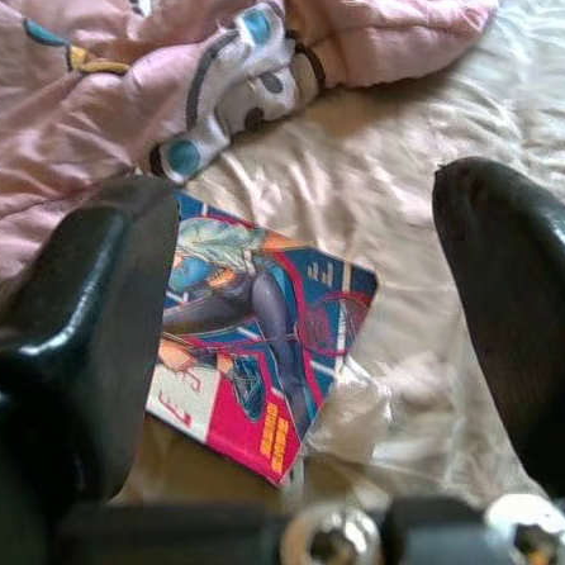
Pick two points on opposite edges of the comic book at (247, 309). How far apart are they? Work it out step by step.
Actual size ≈ 14.7 cm
Endpoints: (194, 437), (279, 235)
Apparent size = √((279 − 194)² + (437 − 235)²) = 219 px
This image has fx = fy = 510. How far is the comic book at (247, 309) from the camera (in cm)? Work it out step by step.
Depth = focal length × actual size ÷ apparent size = 510 × 14.7 ÷ 219 = 34.2 cm
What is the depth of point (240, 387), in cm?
31.3
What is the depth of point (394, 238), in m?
0.39
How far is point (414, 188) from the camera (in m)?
0.42
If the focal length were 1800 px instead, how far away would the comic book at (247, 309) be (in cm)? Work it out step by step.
Depth = focal length × actual size ÷ apparent size = 1800 × 14.7 ÷ 219 = 120.8 cm
